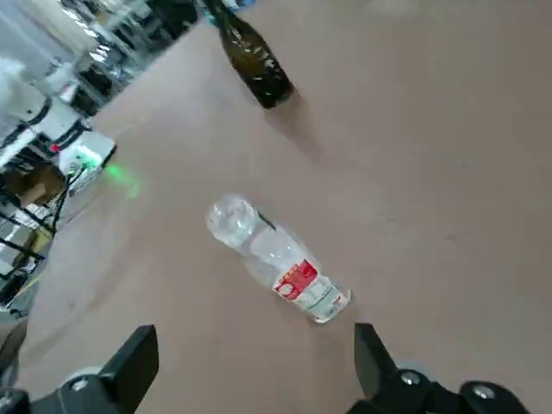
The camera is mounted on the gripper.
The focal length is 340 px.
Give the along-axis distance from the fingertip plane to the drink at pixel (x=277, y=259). 14.4cm forward.
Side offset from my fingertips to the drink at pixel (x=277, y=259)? Best guess: 0.8cm to the right.
